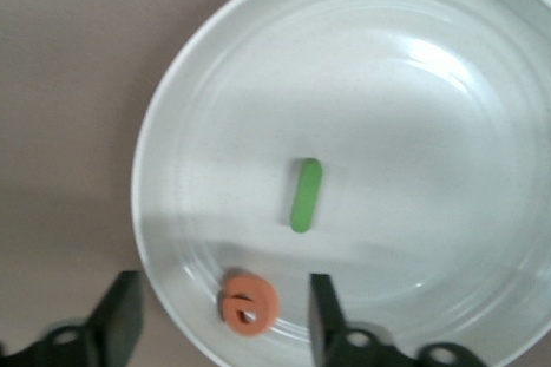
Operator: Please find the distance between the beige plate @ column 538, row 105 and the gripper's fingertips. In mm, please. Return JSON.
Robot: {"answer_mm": 149}
